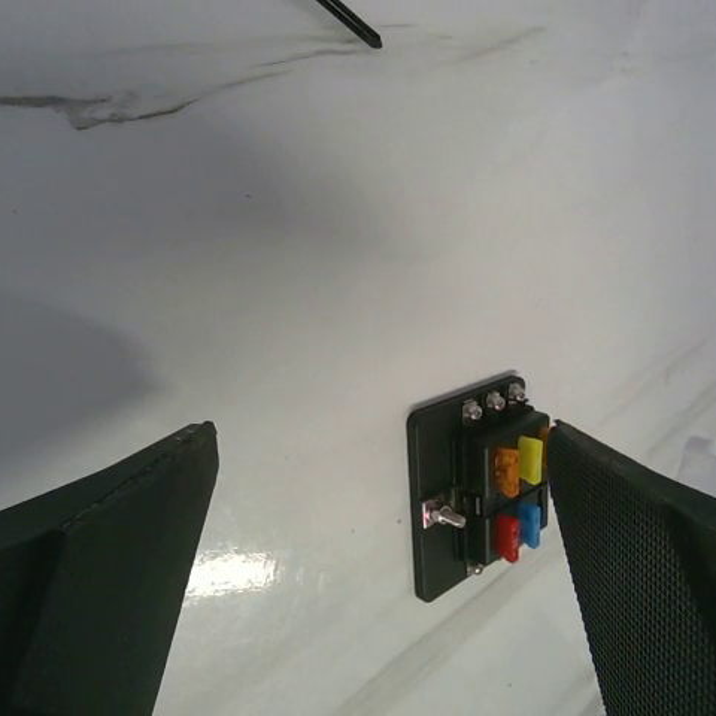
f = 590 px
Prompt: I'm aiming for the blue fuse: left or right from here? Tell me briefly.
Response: It's right for the blue fuse.

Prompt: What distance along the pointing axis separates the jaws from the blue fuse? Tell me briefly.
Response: It's 2.4 centimeters.

